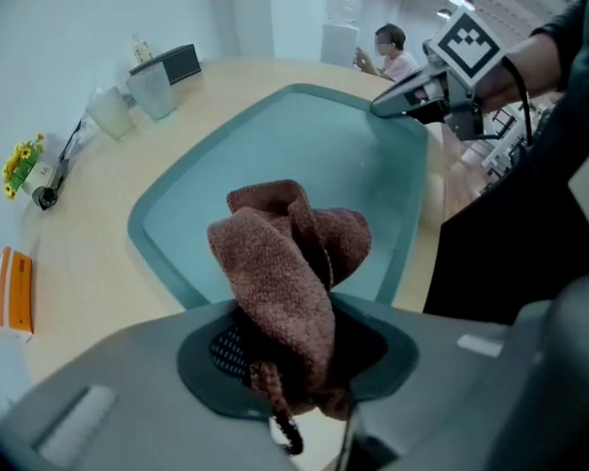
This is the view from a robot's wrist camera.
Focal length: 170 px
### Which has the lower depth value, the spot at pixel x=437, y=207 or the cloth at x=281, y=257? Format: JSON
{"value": "cloth at x=281, y=257"}

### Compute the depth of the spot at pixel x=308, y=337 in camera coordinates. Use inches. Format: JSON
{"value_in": 3.0}

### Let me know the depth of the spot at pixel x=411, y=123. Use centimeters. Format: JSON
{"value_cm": 18.9}

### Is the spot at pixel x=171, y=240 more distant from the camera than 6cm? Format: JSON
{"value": true}

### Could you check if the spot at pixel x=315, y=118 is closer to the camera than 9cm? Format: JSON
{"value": false}

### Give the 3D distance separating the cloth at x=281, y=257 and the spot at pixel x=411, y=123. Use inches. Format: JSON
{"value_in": 11.0}

